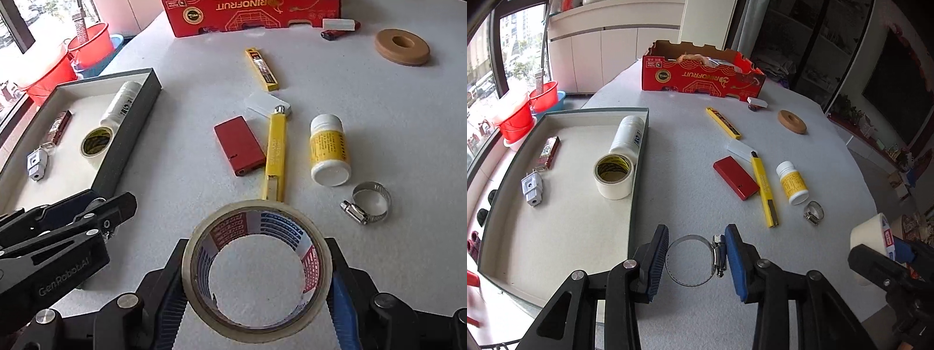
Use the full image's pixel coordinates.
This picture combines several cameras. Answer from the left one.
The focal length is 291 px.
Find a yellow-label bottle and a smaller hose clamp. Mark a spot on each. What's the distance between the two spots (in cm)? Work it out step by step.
Yellow-label bottle: at (329, 150), depth ≈ 23.8 cm
Smaller hose clamp: at (367, 202), depth ≈ 24.4 cm
Difference across the image ≈ 5.8 cm
Depth difference = 24.4 − 23.8 = 0.6 cm
Distance = √(difference across the image² + depth difference²) = √(5.8² + 0.6²) = 5.8 cm
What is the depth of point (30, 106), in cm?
125.6
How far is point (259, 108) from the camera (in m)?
0.317
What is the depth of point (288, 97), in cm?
33.4
